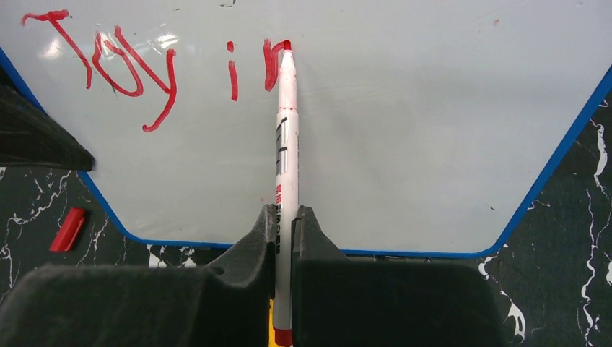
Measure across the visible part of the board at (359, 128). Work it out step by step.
Actual size ~ 28.3 cm
Endpoints: (65, 128), (582, 128)
Apparent size = 582 - 65 = 517 px
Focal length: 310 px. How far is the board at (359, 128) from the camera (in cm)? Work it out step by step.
Depth = focal length * actual size / apparent size = 310 * 28.3 / 517 = 17.0 cm
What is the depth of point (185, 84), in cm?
15.7
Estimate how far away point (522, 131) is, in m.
0.16
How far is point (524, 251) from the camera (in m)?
0.26
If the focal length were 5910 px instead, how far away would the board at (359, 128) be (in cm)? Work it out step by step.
Depth = focal length * actual size / apparent size = 5910 * 28.3 / 517 = 323.5 cm
